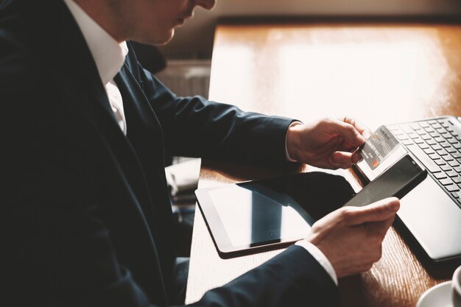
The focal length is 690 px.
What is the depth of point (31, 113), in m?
0.84
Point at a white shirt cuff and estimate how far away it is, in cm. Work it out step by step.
Location: (319, 258)
Opposite edges: (302, 240), (337, 284)
Apparent size = √((337 - 302)² + (284 - 240)²) = 56 px
True size ≈ 7.6 cm
Depth = focal length × true size / apparent size = 690 × 7.6 / 56 = 93.6 cm
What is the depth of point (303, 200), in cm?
105.5
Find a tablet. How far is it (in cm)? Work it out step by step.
Location: (269, 210)
Opposite edges: (207, 225), (353, 190)
Apparent size = √((353 - 207)² + (225 - 190)²) = 150 px
True size ≈ 22.7 cm
Depth = focal length × true size / apparent size = 690 × 22.7 / 150 = 104.4 cm
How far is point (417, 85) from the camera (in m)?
1.42
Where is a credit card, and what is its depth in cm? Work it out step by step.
Location: (378, 147)
Opposite edges: (367, 163), (389, 131)
Apparent size = √((389 - 367)² + (163 - 131)²) = 39 px
True size ≈ 6.2 cm
Depth = focal length × true size / apparent size = 690 × 6.2 / 39 = 109.7 cm
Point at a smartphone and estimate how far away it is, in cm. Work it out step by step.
Location: (391, 182)
Opposite edges: (345, 205), (422, 166)
Apparent size = √((422 - 345)² + (205 - 166)²) = 86 px
True size ≈ 12.3 cm
Depth = focal length × true size / apparent size = 690 × 12.3 / 86 = 98.7 cm
